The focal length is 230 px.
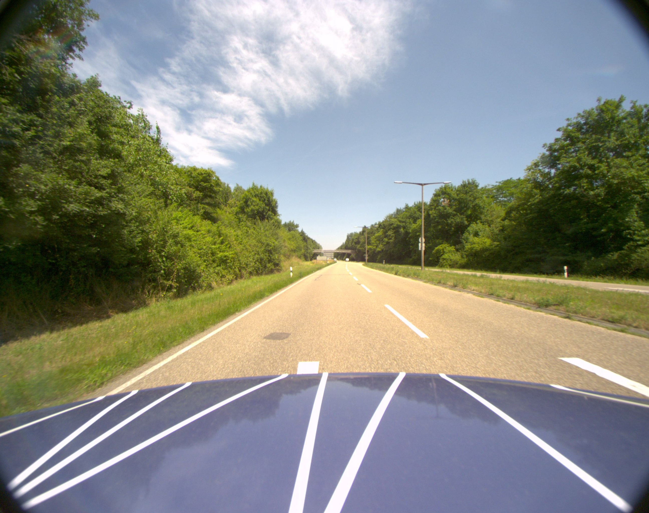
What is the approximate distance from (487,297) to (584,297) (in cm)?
291

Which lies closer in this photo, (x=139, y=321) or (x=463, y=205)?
(x=139, y=321)

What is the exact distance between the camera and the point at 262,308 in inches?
310

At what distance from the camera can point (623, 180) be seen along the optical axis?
16.1 metres

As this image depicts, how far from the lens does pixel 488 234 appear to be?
1368 inches

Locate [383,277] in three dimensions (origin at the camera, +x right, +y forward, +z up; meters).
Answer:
(4.92, 19.43, -1.58)

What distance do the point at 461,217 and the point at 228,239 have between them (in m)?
41.4

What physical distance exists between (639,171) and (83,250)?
31373mm

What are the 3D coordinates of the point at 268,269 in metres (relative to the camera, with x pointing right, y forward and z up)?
(-5.66, 22.67, -1.02)

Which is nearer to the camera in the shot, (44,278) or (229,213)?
(44,278)

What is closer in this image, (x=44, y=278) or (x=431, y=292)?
(x=44, y=278)

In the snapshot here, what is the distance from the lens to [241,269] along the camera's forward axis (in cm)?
1792

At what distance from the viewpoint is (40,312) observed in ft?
20.1

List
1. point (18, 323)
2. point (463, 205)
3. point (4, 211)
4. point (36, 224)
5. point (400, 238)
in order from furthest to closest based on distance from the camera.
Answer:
point (400, 238) → point (463, 205) → point (18, 323) → point (36, 224) → point (4, 211)

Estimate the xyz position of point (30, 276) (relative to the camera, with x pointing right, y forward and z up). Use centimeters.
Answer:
(-827, 639, -49)

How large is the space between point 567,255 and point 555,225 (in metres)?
5.43

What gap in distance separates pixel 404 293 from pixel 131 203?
1147 centimetres

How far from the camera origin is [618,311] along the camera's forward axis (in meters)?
5.87

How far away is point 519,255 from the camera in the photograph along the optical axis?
2695 cm

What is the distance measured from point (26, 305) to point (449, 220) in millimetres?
45521

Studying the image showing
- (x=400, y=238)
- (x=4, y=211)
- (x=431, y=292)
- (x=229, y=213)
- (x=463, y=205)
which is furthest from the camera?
(x=400, y=238)

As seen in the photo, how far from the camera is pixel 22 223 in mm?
4388

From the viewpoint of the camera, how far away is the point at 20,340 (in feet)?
17.1
